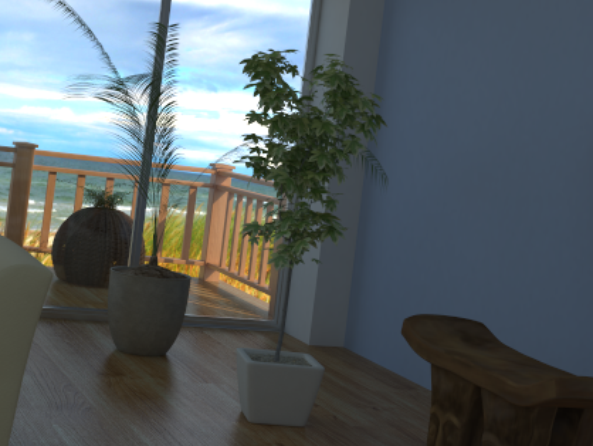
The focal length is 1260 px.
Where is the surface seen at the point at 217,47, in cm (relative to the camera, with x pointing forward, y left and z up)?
(677, 43, 95)

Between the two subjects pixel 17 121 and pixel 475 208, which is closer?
pixel 475 208

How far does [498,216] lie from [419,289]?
76cm

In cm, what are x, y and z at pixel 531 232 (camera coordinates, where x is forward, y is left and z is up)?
(515, -96, -4)

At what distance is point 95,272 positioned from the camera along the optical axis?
661 cm

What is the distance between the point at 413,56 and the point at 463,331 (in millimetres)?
2168

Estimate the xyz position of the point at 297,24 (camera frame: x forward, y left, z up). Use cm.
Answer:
(692, 0, 110)

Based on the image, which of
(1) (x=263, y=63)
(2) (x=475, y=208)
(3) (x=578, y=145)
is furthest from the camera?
(2) (x=475, y=208)

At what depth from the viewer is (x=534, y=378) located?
12.5 ft

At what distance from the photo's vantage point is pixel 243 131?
687cm

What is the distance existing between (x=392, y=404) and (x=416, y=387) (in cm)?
48

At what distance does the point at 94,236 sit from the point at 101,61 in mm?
911

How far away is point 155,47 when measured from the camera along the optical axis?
6.04 m

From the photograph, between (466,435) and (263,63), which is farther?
(263,63)

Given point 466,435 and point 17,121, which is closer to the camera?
point 466,435

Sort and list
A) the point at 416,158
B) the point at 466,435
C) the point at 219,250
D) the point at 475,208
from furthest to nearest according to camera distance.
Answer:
1. the point at 219,250
2. the point at 416,158
3. the point at 475,208
4. the point at 466,435

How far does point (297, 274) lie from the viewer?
6924 mm

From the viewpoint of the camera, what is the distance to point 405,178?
20.5 feet

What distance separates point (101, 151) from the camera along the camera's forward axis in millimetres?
6552

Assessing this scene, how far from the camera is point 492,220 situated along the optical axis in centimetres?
543

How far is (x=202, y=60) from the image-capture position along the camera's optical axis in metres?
6.75

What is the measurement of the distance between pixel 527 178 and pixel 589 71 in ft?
1.86

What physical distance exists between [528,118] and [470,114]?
1.62 feet
